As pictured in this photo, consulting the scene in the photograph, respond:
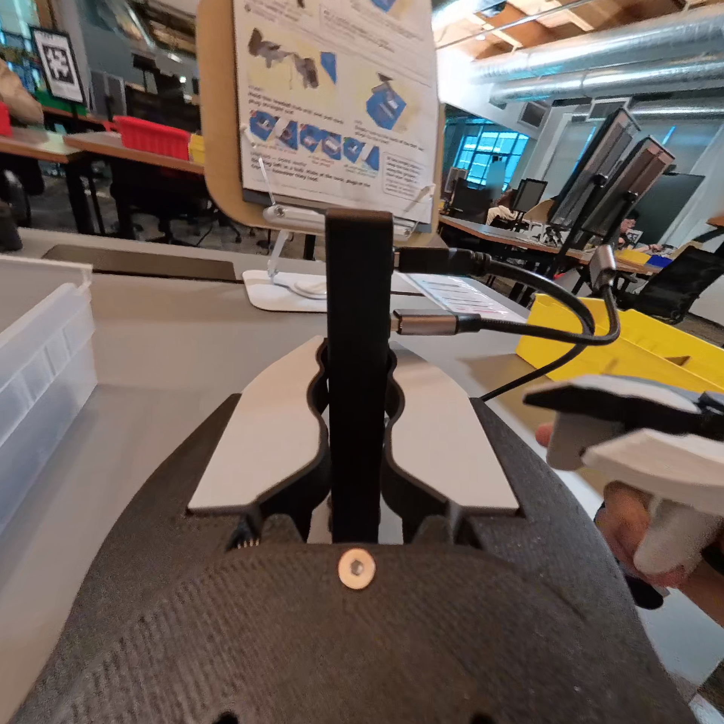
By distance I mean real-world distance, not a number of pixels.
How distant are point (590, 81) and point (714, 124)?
2.00m

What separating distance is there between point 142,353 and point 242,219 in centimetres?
18.9

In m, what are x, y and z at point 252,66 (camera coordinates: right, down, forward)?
(-0.122, -0.329, 0.338)

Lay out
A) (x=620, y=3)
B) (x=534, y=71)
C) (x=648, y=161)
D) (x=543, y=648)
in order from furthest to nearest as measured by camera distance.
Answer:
(x=534, y=71) > (x=620, y=3) > (x=648, y=161) > (x=543, y=648)

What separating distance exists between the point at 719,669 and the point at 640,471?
21.7 centimetres

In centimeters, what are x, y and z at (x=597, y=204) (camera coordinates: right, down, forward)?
(89.2, -59.7, 114.9)

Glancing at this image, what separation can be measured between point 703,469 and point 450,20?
558.4 centimetres

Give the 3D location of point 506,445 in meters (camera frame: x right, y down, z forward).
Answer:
(0.037, 0.021, 0.077)

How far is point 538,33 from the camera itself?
485.9 cm

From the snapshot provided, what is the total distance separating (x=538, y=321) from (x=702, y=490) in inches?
16.60

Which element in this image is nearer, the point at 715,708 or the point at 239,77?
the point at 715,708

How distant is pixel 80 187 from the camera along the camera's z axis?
1521mm

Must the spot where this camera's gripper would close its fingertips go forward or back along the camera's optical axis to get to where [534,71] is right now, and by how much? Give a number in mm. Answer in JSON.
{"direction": "forward", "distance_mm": 4768}

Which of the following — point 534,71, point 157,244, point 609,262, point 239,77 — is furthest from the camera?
point 534,71

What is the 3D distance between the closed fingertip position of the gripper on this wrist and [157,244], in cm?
61.7

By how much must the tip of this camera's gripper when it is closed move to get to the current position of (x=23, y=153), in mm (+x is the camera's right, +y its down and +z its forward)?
(-1279, -779, 1004)

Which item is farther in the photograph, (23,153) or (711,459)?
(23,153)

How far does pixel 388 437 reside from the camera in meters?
0.08

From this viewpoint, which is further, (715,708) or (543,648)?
(715,708)

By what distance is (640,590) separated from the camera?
172mm

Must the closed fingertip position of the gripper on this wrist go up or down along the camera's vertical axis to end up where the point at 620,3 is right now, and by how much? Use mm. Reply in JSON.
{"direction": "up", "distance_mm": 4502}

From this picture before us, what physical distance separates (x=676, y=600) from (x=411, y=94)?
2.010 feet

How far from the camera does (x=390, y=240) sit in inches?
3.80

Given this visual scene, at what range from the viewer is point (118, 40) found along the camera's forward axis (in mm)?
4953

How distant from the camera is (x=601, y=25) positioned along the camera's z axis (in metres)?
4.17

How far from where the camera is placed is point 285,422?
84 mm

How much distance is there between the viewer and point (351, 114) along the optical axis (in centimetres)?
39.5
